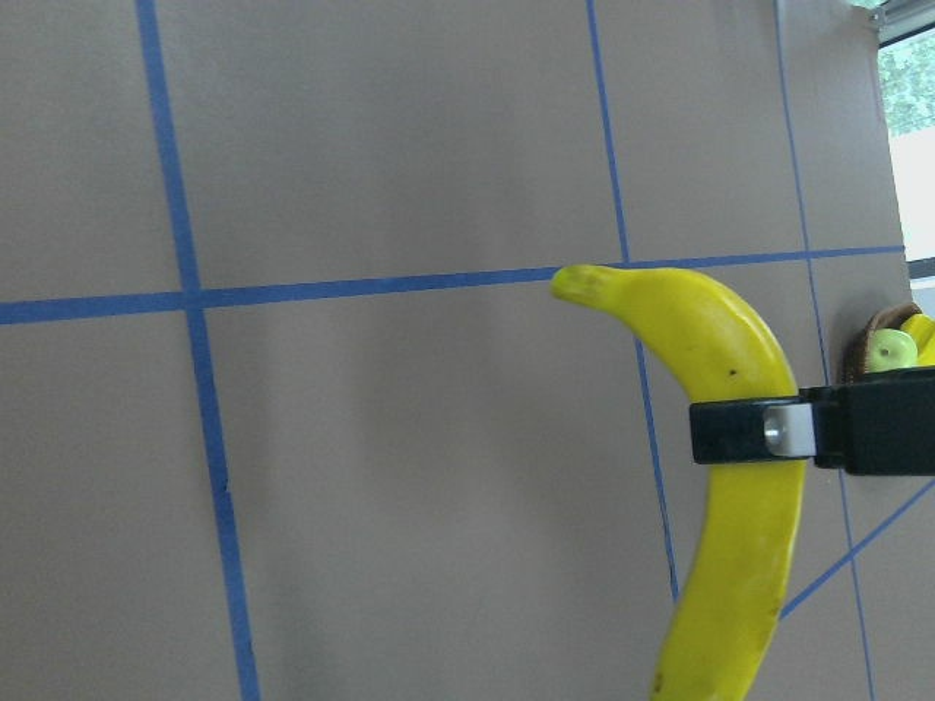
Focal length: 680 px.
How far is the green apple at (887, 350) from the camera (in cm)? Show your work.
Actual size ≈ 6.3 cm
Edges: (868, 350), (916, 350)
Apparent size = 916 − 868 = 48 px
Depth = focal length × actual size ÷ apparent size = 680 × 6.3 ÷ 48 = 89.2 cm
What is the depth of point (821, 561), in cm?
82.8
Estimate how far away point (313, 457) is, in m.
0.40
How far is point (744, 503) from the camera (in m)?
0.24
